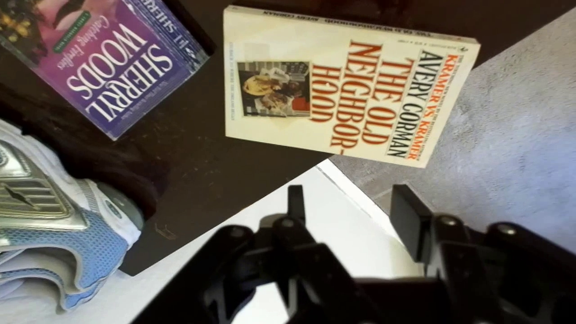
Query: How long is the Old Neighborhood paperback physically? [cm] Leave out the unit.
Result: 17.6
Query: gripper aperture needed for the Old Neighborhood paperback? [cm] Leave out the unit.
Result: 10.8
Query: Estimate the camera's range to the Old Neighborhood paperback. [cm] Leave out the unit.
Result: 25.4
